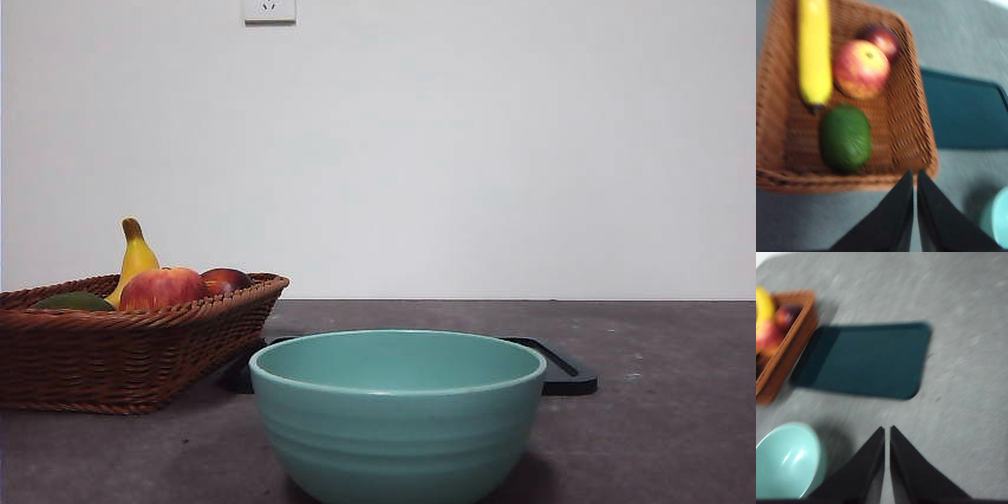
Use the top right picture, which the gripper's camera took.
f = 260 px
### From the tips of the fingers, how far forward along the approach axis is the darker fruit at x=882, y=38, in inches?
Roughly 10.5 in.

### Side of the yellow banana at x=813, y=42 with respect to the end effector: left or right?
Left.

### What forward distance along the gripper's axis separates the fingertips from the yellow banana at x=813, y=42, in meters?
Roughly 0.228 m.

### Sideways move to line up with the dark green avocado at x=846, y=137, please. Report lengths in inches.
2.9 in to the left.

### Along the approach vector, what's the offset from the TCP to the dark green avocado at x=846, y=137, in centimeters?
Roughly 13.9 cm.

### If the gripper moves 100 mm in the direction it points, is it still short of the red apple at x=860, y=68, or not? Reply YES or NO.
YES.

